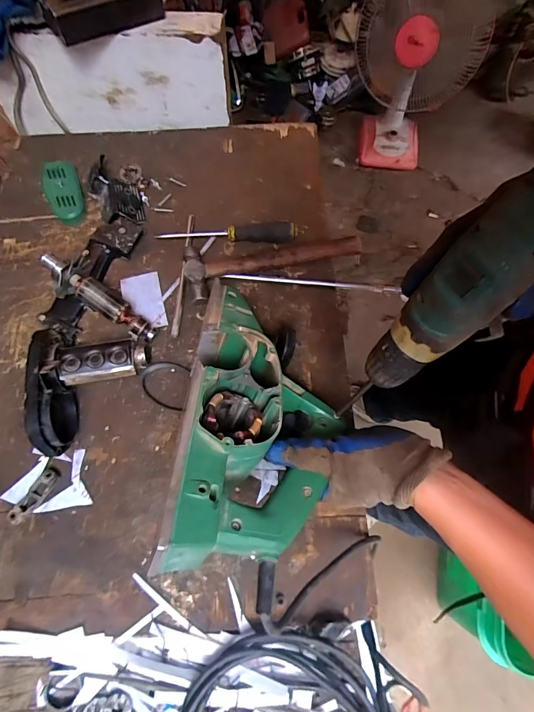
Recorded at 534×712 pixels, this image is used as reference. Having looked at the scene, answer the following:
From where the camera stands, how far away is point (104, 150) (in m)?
0.586

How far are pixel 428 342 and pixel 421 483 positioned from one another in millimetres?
117

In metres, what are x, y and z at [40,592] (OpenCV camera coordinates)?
(-0.229, 0.239, 0.388)

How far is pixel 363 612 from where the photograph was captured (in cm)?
39.6

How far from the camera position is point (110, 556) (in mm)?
403

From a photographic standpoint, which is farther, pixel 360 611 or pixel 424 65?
pixel 424 65

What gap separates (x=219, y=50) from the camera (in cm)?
54.6

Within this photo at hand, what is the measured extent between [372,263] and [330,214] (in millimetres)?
263

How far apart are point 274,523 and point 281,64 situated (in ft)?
6.555

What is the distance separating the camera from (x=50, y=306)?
499 mm

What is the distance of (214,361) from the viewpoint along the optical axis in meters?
0.414

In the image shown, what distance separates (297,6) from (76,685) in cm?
229.7

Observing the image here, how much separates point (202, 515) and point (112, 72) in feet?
2.101

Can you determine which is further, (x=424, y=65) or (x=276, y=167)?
(x=424, y=65)

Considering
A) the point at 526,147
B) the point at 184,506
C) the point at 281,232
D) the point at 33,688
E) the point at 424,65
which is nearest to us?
the point at 184,506

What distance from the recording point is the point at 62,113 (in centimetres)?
62.3

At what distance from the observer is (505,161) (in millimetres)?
1594

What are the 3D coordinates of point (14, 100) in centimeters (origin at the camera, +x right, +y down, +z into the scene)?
(-40.0, -40.4, 60.7)

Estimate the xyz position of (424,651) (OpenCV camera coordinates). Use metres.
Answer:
(0.432, 0.810, 1.053)

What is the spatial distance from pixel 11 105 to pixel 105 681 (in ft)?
2.623

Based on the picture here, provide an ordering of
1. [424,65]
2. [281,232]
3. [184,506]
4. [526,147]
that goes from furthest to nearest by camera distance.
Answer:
[526,147] > [424,65] > [281,232] > [184,506]

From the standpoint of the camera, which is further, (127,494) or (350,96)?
(350,96)

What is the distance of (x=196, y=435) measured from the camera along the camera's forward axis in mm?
306
